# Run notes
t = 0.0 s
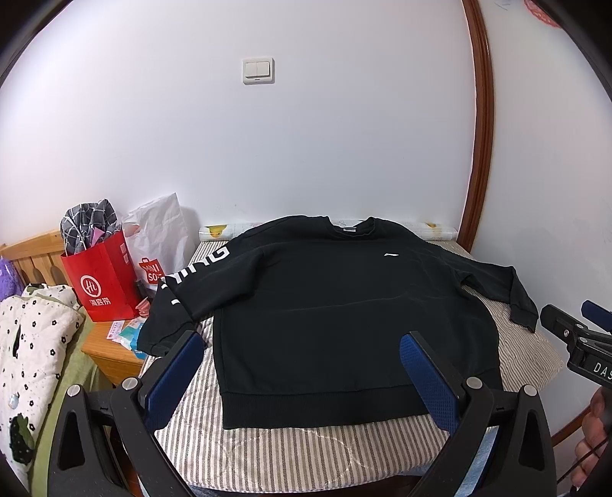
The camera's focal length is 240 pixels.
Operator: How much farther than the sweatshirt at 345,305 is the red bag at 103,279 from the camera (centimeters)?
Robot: Around 8.0cm, I think.
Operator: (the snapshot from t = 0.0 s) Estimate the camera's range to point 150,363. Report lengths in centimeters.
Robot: Roughly 31.0cm.
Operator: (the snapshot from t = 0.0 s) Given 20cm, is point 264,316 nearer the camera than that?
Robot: nope
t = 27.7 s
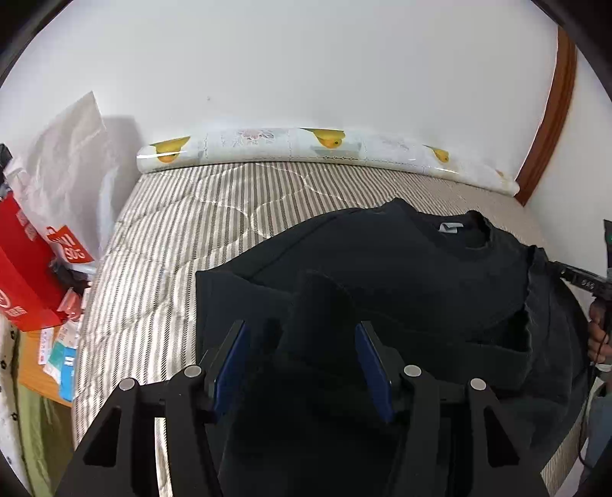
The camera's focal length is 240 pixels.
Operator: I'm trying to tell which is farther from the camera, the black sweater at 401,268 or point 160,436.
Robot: The black sweater at 401,268 sits farther back.
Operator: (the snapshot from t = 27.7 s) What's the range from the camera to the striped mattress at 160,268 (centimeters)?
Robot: That's 19.3cm.
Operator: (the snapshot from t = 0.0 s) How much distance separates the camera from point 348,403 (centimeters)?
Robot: It's about 27.1cm away.
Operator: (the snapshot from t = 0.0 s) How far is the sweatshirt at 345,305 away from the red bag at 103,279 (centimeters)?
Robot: Looks like 68.4cm.
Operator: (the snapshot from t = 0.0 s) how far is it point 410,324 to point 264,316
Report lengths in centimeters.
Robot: About 26.5cm, straight-line.
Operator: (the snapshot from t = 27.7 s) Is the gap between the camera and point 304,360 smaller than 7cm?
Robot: nope
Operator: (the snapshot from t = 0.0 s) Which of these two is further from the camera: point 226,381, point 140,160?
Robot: My answer is point 140,160.
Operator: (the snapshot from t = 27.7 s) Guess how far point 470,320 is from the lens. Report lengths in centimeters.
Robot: Around 17.3cm.
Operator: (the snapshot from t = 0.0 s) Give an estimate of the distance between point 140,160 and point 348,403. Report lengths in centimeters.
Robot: Around 84.7cm.
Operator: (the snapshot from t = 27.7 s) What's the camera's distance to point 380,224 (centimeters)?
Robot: Depth: 21.8cm.
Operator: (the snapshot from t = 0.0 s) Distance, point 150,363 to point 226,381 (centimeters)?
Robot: Around 15.1cm, point to point.
